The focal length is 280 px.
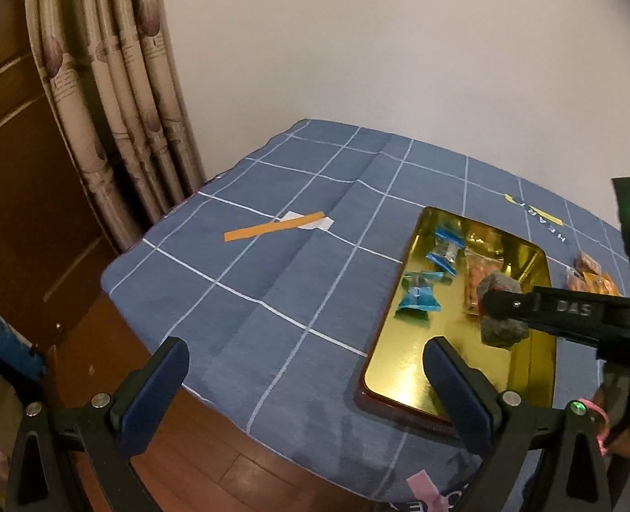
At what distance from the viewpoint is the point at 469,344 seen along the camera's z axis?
10.37 inches

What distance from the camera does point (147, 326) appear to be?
0.290m

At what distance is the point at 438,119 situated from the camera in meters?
0.538

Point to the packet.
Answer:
(503, 333)

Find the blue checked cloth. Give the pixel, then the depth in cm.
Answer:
(261, 291), 32.4 cm

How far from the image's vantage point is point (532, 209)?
0.427m

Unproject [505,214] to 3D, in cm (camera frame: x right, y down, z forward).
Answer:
(34.1, -7.4, 41.4)

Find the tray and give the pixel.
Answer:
[417, 367]

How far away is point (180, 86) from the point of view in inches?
32.33

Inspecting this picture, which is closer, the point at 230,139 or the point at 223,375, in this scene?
the point at 223,375

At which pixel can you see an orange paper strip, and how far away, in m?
(273, 228), 0.398 m

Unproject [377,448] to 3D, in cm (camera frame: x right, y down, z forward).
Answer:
(5.6, 16.9, 20.1)

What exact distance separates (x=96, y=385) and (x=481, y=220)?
1.241m

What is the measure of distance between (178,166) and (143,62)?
46.4cm

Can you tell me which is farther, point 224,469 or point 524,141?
point 224,469

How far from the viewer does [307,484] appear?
556mm

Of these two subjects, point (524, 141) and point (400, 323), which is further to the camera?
point (524, 141)

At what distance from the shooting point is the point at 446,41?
401 mm

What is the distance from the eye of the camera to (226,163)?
3.263ft

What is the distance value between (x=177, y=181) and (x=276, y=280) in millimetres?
904

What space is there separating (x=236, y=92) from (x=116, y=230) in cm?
64.9
